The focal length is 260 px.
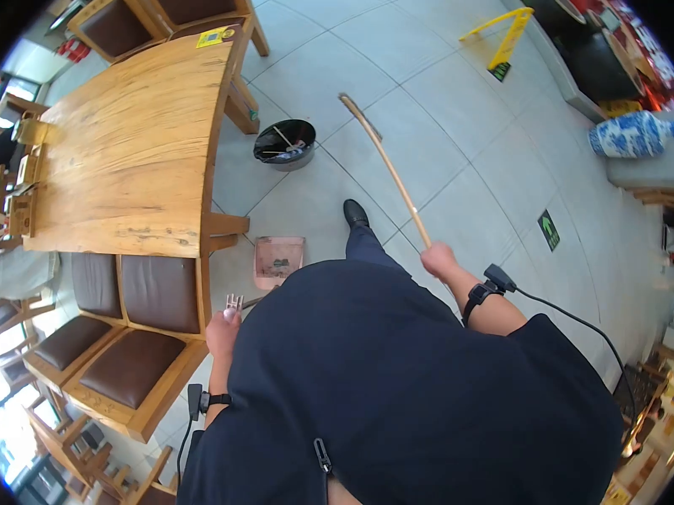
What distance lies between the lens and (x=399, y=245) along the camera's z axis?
1272mm

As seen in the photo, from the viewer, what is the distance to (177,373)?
66.8cm

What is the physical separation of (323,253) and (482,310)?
101.2cm

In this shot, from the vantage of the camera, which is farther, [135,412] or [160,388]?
[160,388]

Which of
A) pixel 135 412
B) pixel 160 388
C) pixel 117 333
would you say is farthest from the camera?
pixel 117 333

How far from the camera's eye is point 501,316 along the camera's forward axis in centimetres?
34.4

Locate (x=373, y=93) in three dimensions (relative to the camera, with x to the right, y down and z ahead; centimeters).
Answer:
(19.8, -88.1, 121.9)

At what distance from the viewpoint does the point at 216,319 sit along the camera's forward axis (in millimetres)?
520

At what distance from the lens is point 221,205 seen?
1.283 metres

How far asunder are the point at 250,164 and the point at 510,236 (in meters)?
1.604

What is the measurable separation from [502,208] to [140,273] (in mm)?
1951

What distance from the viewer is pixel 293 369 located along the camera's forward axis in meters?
0.209

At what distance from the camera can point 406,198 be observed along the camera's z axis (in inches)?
27.98

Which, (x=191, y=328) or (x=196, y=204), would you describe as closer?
(x=196, y=204)

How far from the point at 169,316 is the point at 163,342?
106mm

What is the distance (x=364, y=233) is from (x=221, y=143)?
0.879 m

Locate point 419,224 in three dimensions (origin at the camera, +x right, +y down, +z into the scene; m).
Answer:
(0.216, -0.076, 0.653)

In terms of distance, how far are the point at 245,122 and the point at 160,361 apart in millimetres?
1085

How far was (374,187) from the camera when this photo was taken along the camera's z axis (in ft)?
4.356

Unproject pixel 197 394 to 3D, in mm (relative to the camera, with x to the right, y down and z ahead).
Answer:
(-256, 253, 368)

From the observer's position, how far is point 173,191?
53.5 cm

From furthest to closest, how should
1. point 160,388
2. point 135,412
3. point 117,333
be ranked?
point 117,333
point 160,388
point 135,412
